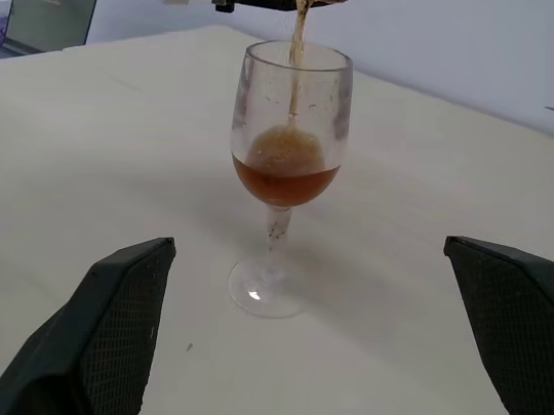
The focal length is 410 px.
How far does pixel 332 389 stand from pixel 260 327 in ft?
0.218

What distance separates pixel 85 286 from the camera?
69mm

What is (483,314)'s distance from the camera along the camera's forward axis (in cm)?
8.7

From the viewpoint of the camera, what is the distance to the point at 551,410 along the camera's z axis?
66 millimetres

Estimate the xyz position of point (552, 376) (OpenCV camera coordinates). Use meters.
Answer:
(0.045, 0.028, 0.066)

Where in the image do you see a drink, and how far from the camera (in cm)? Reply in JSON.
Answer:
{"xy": [285, 178], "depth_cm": 23.3}

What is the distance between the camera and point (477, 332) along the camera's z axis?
0.090 metres

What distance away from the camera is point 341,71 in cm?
21.4

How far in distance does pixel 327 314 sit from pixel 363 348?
0.037 meters

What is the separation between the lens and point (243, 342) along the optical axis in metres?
0.281

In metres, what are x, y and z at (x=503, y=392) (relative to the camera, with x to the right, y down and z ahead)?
(0.045, 0.037, 0.080)

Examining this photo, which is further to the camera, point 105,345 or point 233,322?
point 233,322

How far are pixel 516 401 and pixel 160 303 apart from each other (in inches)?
3.00

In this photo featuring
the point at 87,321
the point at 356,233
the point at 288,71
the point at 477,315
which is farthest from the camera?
the point at 356,233

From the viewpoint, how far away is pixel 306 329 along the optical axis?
296 millimetres

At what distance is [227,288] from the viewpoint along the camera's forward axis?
0.318 m

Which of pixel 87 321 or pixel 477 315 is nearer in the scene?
pixel 87 321
